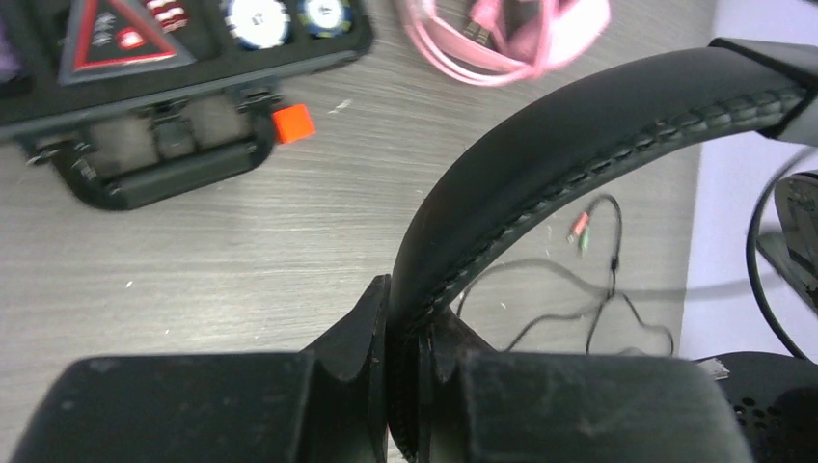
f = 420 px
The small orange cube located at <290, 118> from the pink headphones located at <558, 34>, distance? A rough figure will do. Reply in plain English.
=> About 263 millimetres apart.
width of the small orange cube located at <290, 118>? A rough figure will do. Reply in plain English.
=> 29 millimetres
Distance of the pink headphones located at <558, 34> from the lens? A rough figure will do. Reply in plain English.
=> I'd estimate 394 millimetres.
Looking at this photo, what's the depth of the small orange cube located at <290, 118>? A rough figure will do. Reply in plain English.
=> Depth: 330 millimetres.
